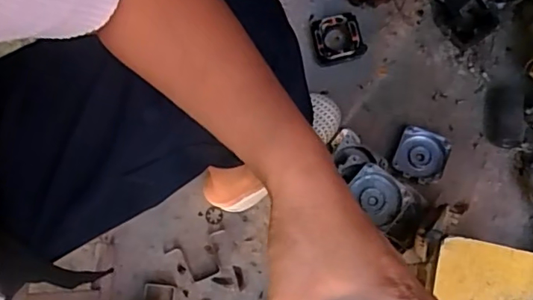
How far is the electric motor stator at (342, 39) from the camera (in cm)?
91.3
